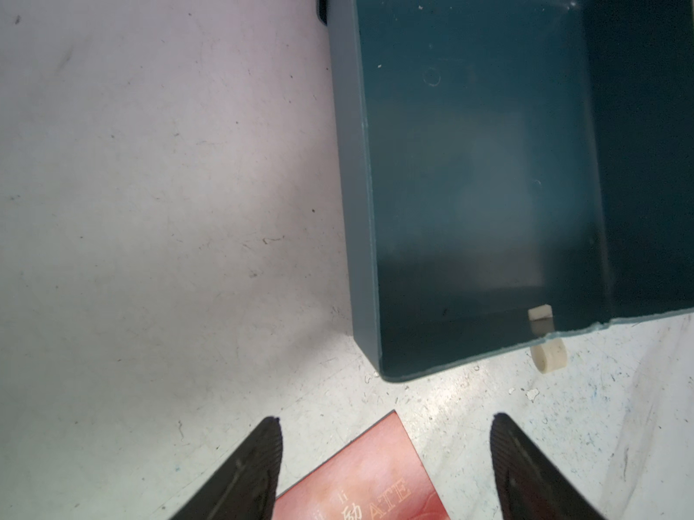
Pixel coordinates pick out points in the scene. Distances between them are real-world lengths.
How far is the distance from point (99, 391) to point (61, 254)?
0.183 ft

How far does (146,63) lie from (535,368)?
0.257 metres

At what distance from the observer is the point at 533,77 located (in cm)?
17.3

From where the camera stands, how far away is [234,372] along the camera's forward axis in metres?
0.143

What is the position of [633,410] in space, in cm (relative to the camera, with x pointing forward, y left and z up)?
(18.2, -19.9, -9.8)

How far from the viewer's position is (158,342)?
5.46 inches

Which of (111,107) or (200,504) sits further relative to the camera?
(111,107)

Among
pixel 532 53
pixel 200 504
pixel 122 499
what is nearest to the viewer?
pixel 200 504

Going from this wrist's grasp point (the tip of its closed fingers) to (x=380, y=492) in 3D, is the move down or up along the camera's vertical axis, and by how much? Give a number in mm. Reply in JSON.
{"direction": "down", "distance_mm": 62}

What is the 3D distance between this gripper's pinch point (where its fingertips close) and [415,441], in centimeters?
7.8

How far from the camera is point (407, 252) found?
158 mm

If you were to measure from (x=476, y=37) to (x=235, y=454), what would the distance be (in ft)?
0.723

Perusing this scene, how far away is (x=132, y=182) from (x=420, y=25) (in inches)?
6.52

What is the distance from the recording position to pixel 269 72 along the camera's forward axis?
6.04 inches

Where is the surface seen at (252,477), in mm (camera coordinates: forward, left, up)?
(72, 22, -49)

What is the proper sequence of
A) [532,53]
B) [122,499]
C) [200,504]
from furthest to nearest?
[532,53]
[122,499]
[200,504]

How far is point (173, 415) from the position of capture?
0.138 metres

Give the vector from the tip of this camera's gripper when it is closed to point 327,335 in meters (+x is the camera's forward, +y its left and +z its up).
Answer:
(0.056, 0.020, 0.015)

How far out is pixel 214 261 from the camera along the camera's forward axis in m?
0.144

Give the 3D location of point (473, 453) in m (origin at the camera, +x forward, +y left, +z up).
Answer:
(0.160, -0.073, -0.104)

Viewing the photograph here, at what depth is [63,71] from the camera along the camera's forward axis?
140mm

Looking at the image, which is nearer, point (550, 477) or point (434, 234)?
point (550, 477)

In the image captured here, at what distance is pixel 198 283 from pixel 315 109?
9.9 centimetres

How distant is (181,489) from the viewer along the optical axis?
0.136 m

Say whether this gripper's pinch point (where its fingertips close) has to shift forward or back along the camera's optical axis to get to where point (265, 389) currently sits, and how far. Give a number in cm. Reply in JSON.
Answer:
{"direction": "forward", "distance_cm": 5.0}

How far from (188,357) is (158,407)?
22mm
